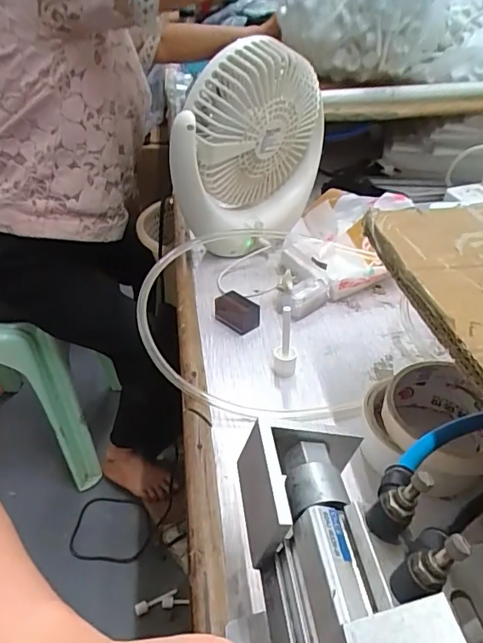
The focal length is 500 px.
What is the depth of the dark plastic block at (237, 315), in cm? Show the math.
Edge pixels: (215, 298), (258, 326)
Physical size ~ 4.8 cm
Apparent size = sqrt((258 - 215)**2 + (326 - 298)**2) = 51 px
Depth = focal length * physical size / apparent size = 500 * 4.8 / 51 = 47.1 cm
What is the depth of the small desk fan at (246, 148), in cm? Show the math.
Edge pixels: (255, 36), (255, 229)
Physical size ~ 20.8 cm
Apparent size = 229 - 36 = 193 px
Depth = focal length * physical size / apparent size = 500 * 20.8 / 193 = 53.9 cm
